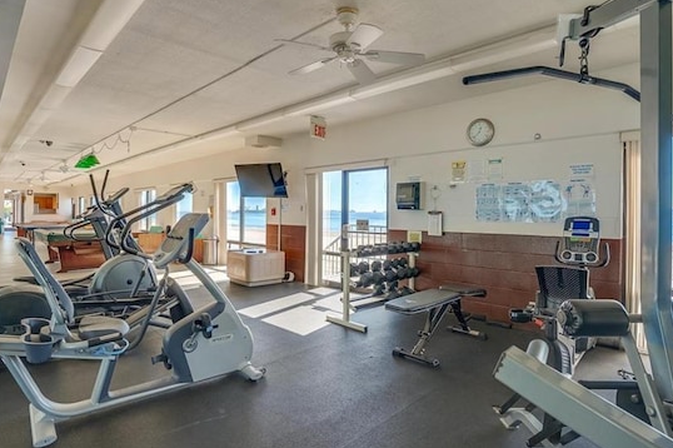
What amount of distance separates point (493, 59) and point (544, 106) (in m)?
1.27

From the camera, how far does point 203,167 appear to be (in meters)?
9.51

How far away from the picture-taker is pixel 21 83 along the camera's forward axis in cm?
415

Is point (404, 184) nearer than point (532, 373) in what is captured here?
No

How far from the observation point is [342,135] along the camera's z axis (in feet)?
20.7

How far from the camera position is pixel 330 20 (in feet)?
9.55

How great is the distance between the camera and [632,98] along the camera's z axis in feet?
12.0

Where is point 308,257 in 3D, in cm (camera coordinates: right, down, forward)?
(-52, 61, 703)

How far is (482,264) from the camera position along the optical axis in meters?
4.74

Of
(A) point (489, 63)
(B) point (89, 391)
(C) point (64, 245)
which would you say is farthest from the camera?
(C) point (64, 245)

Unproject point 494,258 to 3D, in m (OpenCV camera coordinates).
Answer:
(1.91, 0.41, 4.63)

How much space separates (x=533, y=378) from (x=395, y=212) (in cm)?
452

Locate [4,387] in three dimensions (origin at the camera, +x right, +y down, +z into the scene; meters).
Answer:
(-2.56, 1.26, 2.91)

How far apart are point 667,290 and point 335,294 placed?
5.04 m

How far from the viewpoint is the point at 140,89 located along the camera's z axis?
443 centimetres

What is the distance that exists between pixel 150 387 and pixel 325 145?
476 cm

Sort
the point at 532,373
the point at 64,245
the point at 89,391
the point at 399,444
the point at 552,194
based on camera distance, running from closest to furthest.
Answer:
the point at 532,373
the point at 399,444
the point at 89,391
the point at 552,194
the point at 64,245

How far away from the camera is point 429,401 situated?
2754 millimetres

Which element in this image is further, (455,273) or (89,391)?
(455,273)

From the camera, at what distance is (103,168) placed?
11.9 metres

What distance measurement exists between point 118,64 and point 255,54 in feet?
4.65

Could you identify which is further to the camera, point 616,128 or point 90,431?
point 616,128

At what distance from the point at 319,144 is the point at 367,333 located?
3.64 metres
